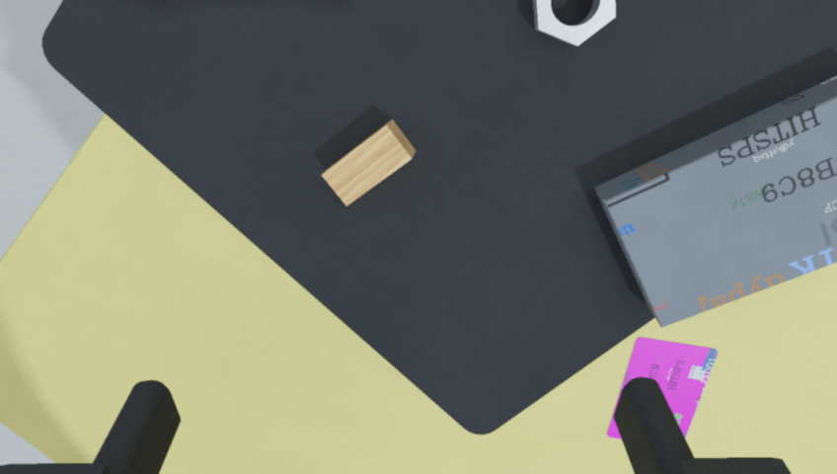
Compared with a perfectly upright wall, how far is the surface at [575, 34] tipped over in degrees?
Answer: 90
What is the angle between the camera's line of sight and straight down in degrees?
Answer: 22
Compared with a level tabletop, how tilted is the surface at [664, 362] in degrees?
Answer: 0
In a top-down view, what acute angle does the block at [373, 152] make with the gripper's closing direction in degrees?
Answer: 37
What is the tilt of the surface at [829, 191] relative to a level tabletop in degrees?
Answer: 0
